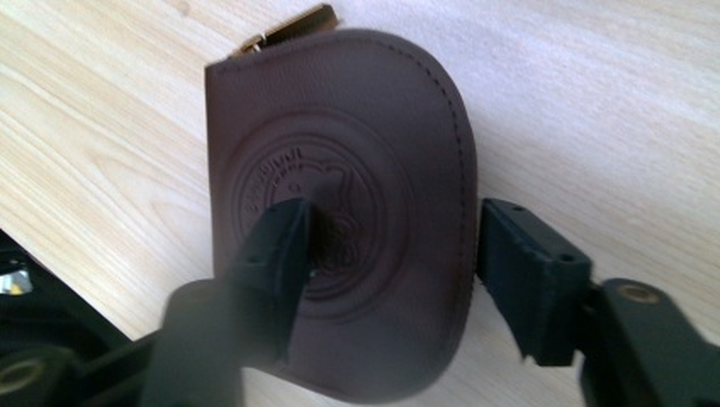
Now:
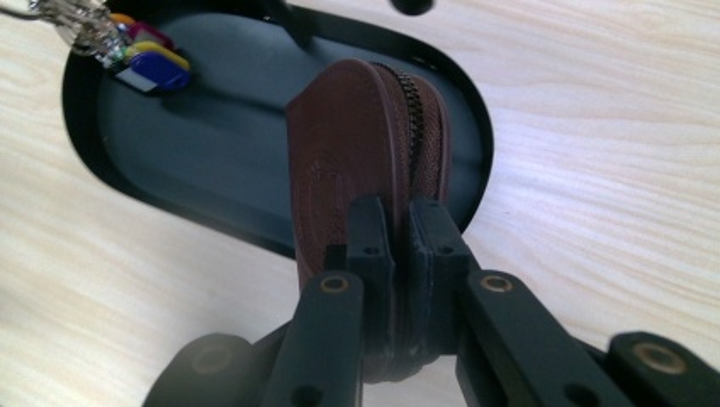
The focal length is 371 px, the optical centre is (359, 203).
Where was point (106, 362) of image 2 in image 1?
[43, 124]
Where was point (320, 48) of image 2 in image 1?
out of view
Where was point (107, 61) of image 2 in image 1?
out of view
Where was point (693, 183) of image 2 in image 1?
out of view
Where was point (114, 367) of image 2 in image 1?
[54, 133]
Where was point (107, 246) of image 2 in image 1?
out of view
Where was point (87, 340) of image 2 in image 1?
[18, 88]
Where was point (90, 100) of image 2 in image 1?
out of view
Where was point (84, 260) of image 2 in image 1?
out of view
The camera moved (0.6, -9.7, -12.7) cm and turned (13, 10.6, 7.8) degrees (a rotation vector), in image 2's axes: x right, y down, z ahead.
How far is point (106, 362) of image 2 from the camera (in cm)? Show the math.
Same point in image 1: (43, 124)
Lens distortion: small
Without the rotation = (43, 124) rotated by (-13, -10.6, -7.8) degrees = (-98, 259)
Disparity in x = -98 − 106 = -204 px
Pixels from centre = -98 − 359 = -457 px
Depth = (focal length × move right − pixels from centre × move ahead) / disparity = (371 × 0.6 − (-457) × (-12.7)) / (-204) = (222.6 − 5803.9) / (-204) = -5581.3 / (-204) = 27.4 cm
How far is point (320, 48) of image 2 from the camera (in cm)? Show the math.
Same point in image 1: out of view, so can't triangulate
Estimated depth ≈ 25.8 cm
